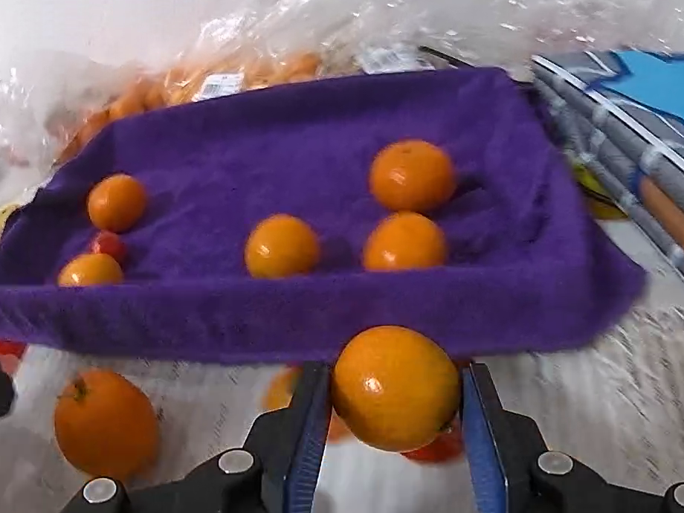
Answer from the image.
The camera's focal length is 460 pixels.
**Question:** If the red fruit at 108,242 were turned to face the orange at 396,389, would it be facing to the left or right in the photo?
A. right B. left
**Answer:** A

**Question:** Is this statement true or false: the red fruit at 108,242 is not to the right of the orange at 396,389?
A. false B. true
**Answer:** B

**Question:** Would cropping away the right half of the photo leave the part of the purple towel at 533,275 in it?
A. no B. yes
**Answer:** A

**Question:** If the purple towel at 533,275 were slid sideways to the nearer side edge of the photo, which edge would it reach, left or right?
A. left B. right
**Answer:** B

